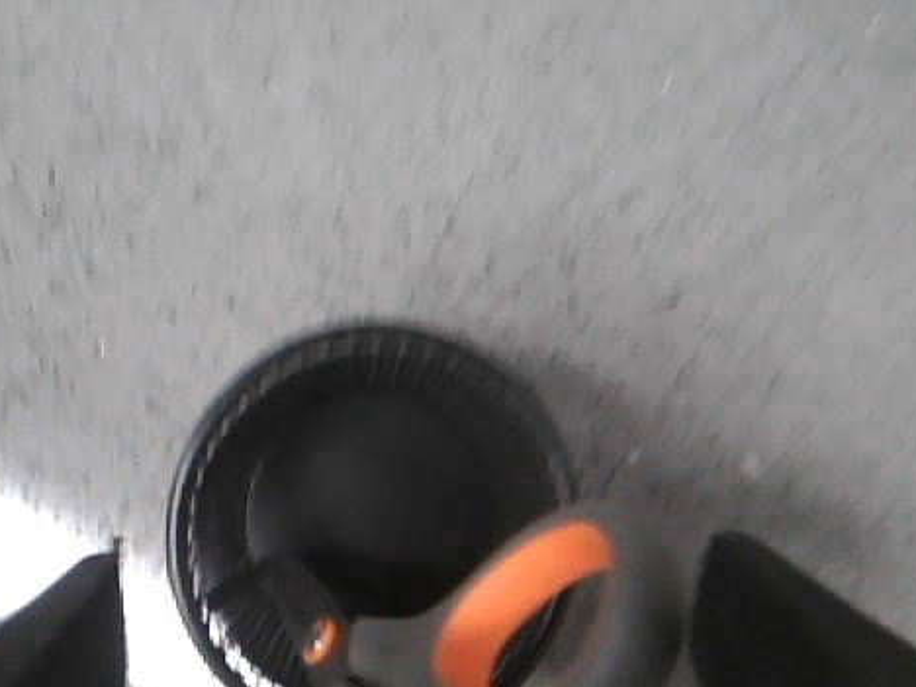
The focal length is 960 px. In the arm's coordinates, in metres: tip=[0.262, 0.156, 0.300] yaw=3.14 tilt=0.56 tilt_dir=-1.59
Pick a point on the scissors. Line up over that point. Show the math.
Scissors: at (425, 666)
Spot straight below the gripper: (421, 602)
Offset right in the picture ≈ 0.001 m
Offset up in the picture ≈ -0.009 m
Picture right, in the arm's axes = (cos(yaw), sin(yaw)) = (cos(3.14), sin(3.14)) = (-1.000, 0.002)
Picture up, in the arm's axes = (-sin(yaw), cos(yaw)) = (-0.002, -1.000)
Move = offset right × picture right + offset up × picture up = 0.001 × (-1.000, 0.002) + (-0.009) × (-0.002, -1.000) = (-0.001, 0.009) m
Goal = tip + move = (0.262, 0.156) + (-0.001, 0.009) = (0.261, 0.165) m
Length of the move = √((-0.001)² + 0.009²) = 0.009 m
Lined up already (within 0.02 m)? 0.009 < 0.02, so yes
